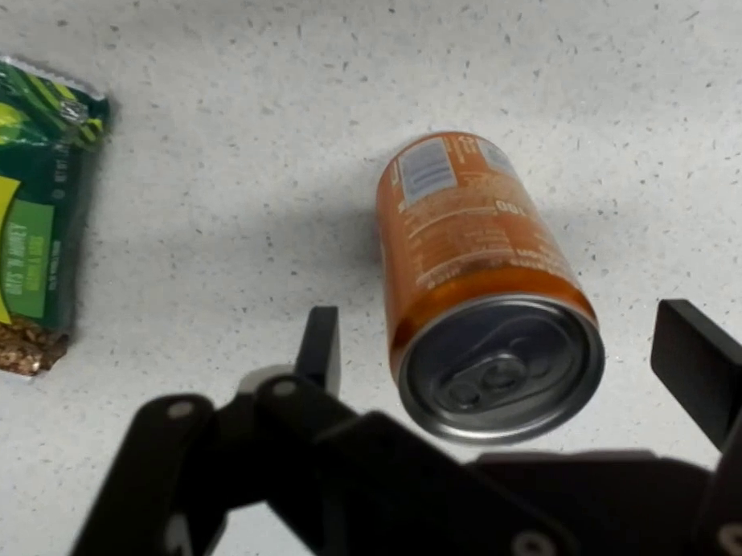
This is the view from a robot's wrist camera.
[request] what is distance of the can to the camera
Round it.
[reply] Looks like 6 in.
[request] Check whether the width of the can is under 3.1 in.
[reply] Yes.
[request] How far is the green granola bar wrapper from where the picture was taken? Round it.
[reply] I'd estimate 8 in.
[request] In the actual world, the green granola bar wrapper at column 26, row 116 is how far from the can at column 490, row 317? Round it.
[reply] It's about 6 in.
